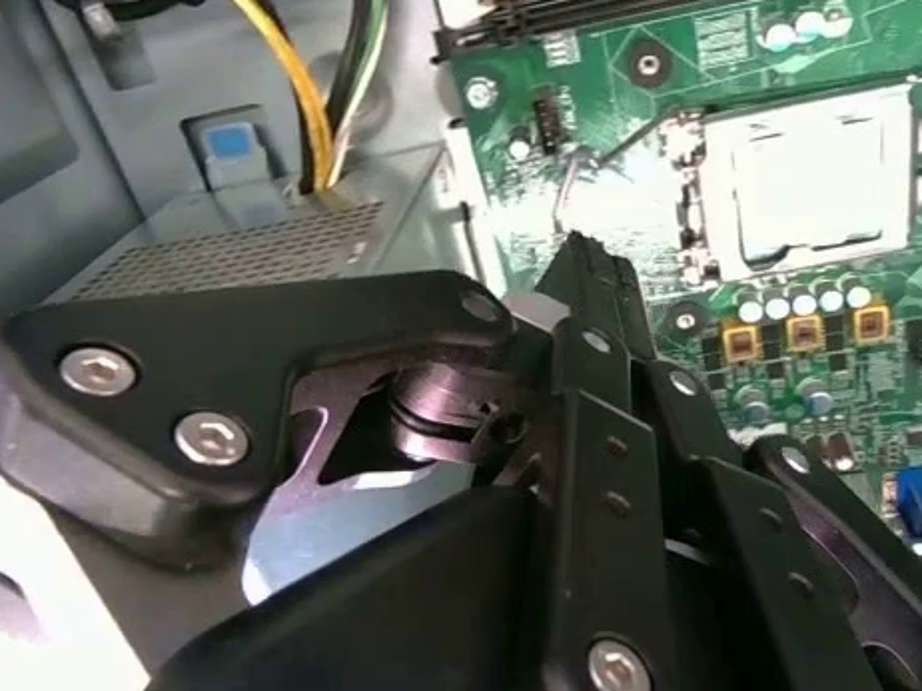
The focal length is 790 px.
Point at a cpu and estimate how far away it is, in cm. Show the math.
Pixel: (817, 178)
Edges: (706, 202), (912, 164)
Span in the image = √((912 − 706)² + (202 − 164)²) = 209 px
Actual span ≈ 5.3 cm
Distance = focal length × actual span ÷ span in the image = 790 × 5.3 ÷ 209 = 20.0 cm
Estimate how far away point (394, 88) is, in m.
0.216
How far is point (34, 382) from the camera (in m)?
0.068
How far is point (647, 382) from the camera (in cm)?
12.5
